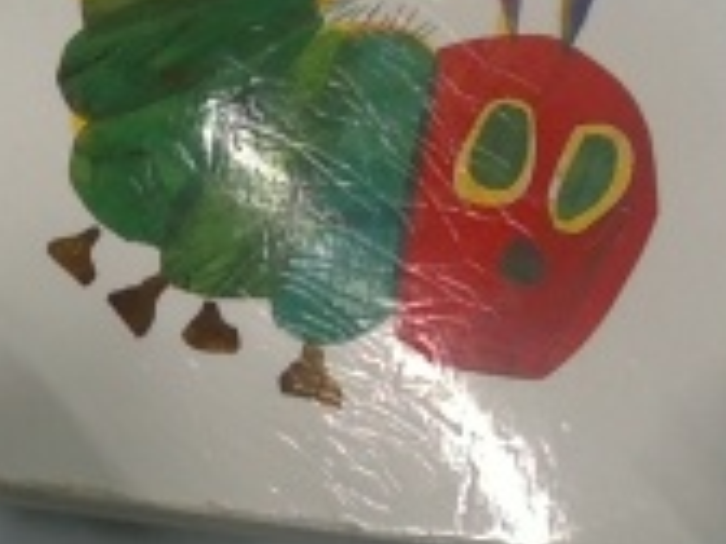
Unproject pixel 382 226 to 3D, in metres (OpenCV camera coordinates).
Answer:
(0.002, -0.005, 0.096)

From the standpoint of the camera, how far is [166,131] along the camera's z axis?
0.102 meters

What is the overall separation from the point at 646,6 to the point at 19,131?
0.233 feet

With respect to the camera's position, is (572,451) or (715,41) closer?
(572,451)

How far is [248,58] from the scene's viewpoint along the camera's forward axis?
10.6 cm

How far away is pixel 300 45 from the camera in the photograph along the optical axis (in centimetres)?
10.7

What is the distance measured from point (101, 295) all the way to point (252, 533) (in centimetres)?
2.8

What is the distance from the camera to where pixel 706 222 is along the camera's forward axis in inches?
3.79

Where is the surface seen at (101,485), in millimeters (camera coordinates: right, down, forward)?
(-25, 20, 86)

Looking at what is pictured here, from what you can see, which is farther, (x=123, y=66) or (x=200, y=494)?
(x=123, y=66)

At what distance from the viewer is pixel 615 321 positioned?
0.092 m

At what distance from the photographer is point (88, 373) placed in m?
0.090

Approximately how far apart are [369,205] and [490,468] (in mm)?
29

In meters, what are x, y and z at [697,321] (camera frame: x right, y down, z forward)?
(0.031, 0.005, 0.092)

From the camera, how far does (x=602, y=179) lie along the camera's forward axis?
9.8cm

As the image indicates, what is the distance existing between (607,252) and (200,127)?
0.044m

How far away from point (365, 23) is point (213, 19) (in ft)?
0.059

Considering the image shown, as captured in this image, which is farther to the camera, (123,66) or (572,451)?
(123,66)

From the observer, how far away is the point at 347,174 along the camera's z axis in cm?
9.9

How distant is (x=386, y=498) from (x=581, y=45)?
0.054m

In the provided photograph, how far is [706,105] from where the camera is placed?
10.2 cm
